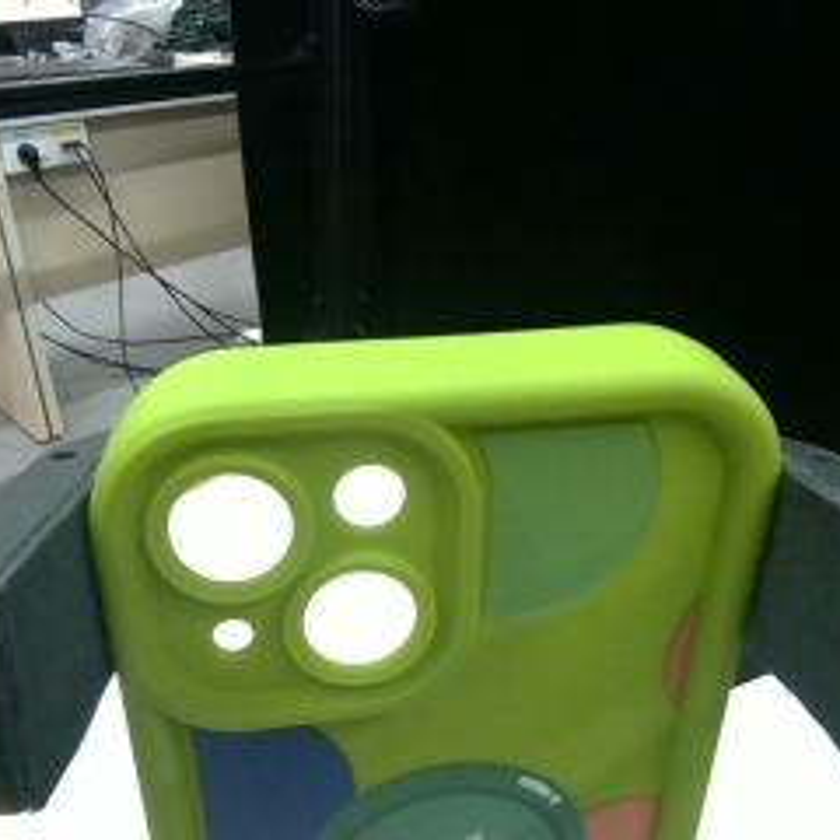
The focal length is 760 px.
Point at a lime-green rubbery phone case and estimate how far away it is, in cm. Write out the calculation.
Location: (425, 530)
Endpoints: (103, 582), (750, 582)
Size in pixels = 750 - 103 = 647 px
Actual size ≈ 7.4 cm
Distance = focal length · actual size / size in pixels = 760 · 7.4 / 647 = 8.7 cm
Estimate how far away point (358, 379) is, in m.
0.08
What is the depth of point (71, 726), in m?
0.08
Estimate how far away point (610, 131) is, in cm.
105.8
